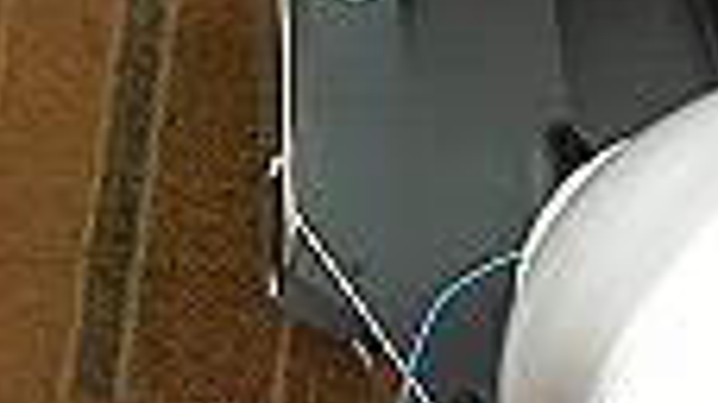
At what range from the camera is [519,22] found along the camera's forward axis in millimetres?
450

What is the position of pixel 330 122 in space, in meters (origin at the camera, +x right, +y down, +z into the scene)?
(-0.020, -0.059, 0.427)

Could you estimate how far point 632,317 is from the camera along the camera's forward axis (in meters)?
0.104

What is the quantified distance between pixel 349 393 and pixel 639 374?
2.184ft

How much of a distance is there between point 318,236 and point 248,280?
310mm

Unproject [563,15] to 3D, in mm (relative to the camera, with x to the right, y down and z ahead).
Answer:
(185, -168, 495)

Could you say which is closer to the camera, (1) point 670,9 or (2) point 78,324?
(1) point 670,9

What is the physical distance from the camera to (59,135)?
67.5 centimetres

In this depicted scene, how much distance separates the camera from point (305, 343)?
0.717 meters

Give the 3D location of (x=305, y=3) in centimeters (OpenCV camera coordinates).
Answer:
(-4.0, -15.1, 43.1)

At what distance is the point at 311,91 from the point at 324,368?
0.411 meters

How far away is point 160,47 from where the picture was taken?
2.243 feet

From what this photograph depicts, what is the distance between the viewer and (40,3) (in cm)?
67.0

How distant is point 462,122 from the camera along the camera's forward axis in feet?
1.433

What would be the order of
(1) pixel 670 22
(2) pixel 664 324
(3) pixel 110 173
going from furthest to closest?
(3) pixel 110 173 → (1) pixel 670 22 → (2) pixel 664 324

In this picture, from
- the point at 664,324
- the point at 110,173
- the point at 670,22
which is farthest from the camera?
the point at 110,173

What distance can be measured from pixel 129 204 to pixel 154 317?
134mm

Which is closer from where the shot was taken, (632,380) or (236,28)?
(632,380)

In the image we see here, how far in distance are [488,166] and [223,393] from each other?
1.485 ft

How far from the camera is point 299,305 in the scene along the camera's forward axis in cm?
43.0

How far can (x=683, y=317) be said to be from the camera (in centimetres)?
9.9

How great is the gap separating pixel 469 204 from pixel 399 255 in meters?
0.066

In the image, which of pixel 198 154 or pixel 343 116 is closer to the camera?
pixel 343 116
